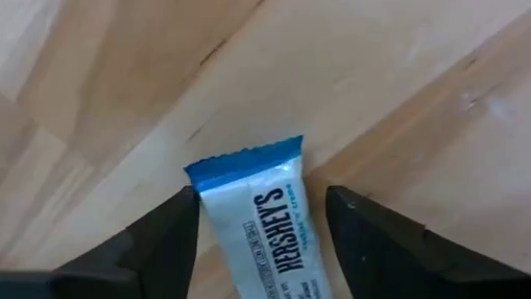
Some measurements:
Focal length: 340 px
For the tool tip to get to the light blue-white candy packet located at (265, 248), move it 0.001 m left, 0.010 m down and 0.012 m back.
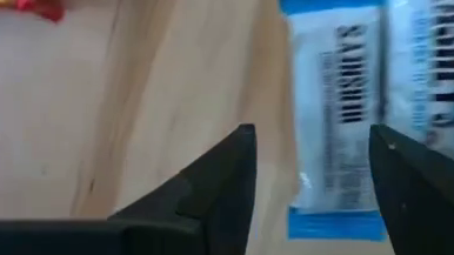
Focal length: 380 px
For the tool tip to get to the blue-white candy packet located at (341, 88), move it 0.009 m right, 0.010 m up and 0.015 m forward.
